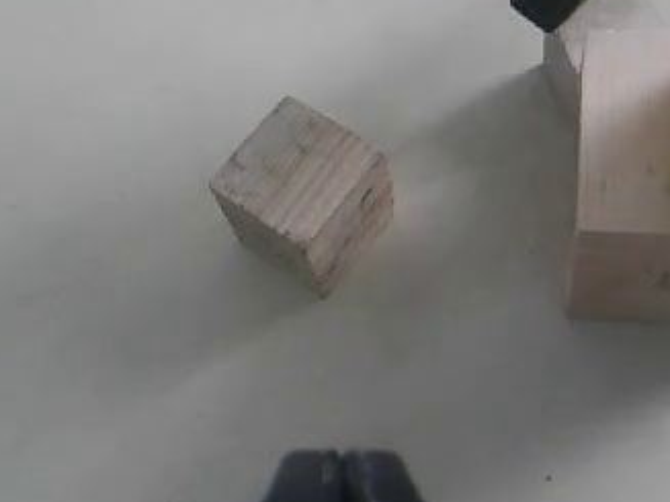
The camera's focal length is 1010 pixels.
- point column 306, row 154 or point column 199, row 177 in front: Point column 306, row 154
- point column 609, row 142 or point column 500, row 246 in front: Point column 609, row 142
- camera range to point column 50, row 222: 45.1 cm
- point column 500, row 246 / point column 50, row 222 distance: 19.9 cm
- depth of point column 316, row 419: 39.3 cm
- estimated depth of point column 144, row 408: 40.6 cm
